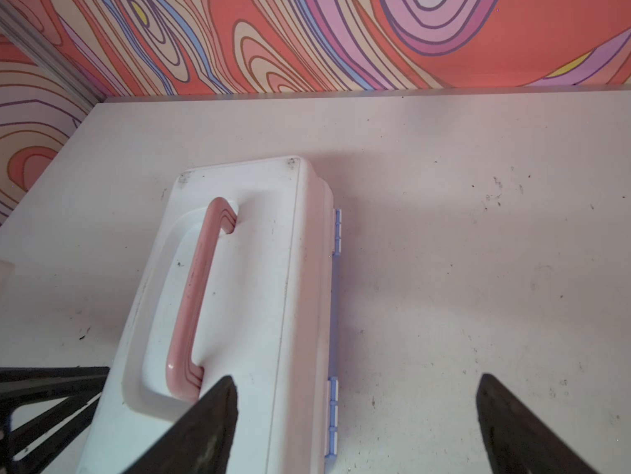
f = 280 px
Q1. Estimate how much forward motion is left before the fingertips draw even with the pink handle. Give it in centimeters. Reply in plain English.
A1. 9.8cm along the approach axis.

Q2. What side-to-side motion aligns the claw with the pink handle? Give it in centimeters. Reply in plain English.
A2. About 11.1cm left.

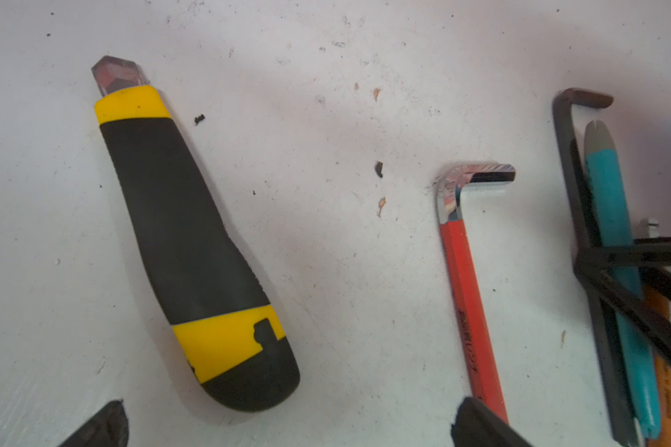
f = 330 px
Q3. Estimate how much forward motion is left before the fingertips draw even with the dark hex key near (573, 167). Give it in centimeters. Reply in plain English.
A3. 13.6cm along the approach axis.

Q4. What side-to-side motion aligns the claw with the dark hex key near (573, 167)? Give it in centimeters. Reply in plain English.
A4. About 18.0cm right.

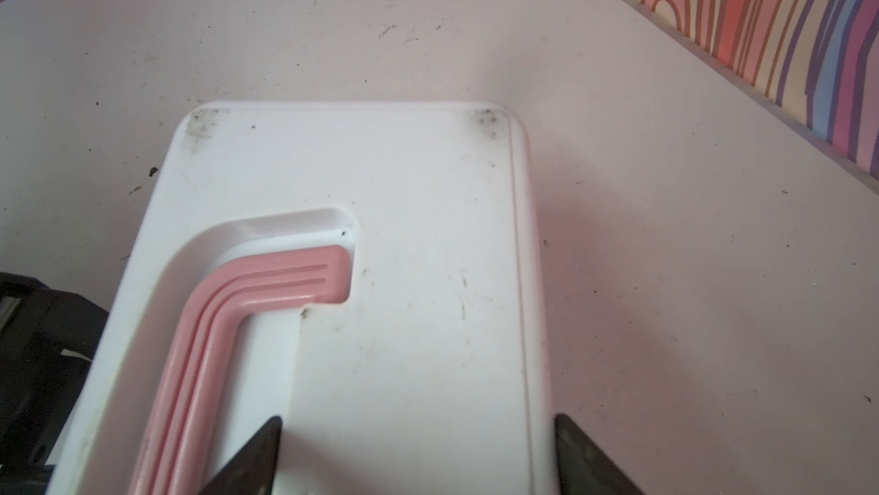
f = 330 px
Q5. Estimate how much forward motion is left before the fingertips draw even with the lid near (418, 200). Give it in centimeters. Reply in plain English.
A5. 3.8cm along the approach axis.

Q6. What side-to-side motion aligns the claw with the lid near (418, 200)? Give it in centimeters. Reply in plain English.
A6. About 0.3cm right.

